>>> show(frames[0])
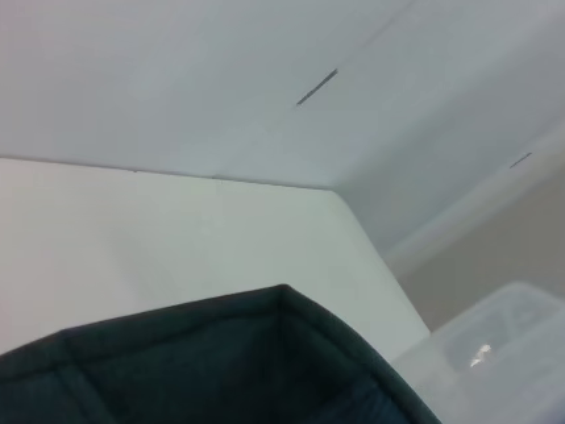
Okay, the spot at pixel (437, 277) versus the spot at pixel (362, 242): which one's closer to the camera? spot at pixel (362, 242)
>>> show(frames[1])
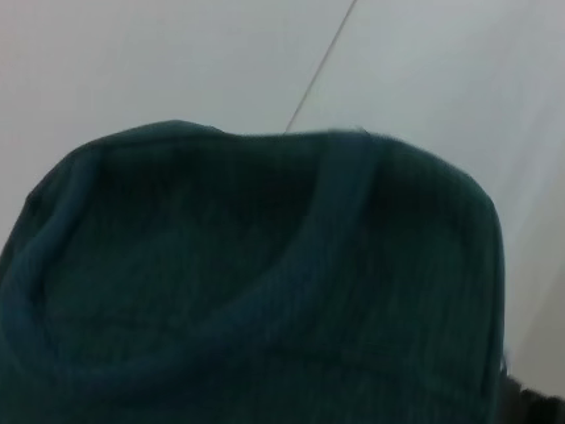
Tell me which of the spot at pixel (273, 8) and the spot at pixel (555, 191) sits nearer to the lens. spot at pixel (273, 8)
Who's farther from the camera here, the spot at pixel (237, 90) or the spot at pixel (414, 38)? spot at pixel (414, 38)
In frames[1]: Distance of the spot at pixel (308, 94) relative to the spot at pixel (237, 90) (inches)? 3.5
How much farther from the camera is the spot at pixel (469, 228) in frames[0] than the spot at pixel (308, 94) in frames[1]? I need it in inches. 29.4
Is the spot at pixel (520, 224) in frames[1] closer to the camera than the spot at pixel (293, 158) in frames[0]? No
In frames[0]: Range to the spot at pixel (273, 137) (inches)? 27.3
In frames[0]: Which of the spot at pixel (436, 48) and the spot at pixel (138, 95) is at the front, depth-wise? spot at pixel (138, 95)
